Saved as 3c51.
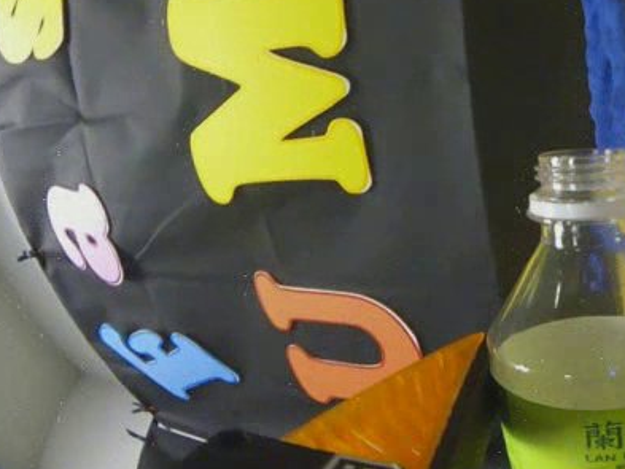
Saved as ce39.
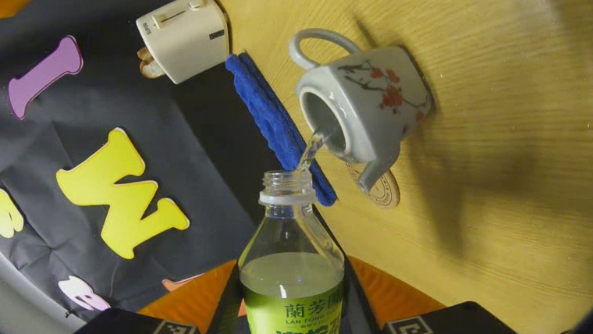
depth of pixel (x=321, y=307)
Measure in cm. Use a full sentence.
Relative to the camera, pixel (x=321, y=307) sits at a depth of 10.4 centimeters.

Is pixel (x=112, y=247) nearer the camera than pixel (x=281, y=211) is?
nope

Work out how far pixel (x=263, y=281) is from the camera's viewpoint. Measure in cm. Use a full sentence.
Pixel (x=263, y=281) appears at a camera distance of 10.8 centimeters.

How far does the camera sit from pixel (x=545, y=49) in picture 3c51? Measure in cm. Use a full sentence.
Pixel (x=545, y=49) in picture 3c51 is at a depth of 51.3 centimeters.

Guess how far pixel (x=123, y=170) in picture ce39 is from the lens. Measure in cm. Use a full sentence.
Pixel (x=123, y=170) in picture ce39 appears at a camera distance of 51.5 centimeters.

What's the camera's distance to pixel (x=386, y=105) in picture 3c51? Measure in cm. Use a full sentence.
The image puts pixel (x=386, y=105) in picture 3c51 at a depth of 61.0 centimeters.

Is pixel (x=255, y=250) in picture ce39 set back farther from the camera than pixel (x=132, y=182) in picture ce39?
nope

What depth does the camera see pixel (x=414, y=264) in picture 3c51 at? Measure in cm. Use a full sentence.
In camera coordinates, pixel (x=414, y=264) in picture 3c51 has a depth of 69.4 centimeters.

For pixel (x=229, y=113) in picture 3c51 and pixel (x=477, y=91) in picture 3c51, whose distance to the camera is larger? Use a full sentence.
In terms of distance to the camera, between pixel (x=229, y=113) in picture 3c51 and pixel (x=477, y=91) in picture 3c51 the larger belongs to pixel (x=229, y=113) in picture 3c51.

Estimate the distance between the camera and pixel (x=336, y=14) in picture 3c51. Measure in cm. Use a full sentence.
The camera's distance to pixel (x=336, y=14) in picture 3c51 comes out to 59.1 centimeters.

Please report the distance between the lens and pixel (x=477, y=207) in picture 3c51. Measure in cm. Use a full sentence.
The range from the camera to pixel (x=477, y=207) in picture 3c51 is 62.1 centimeters.

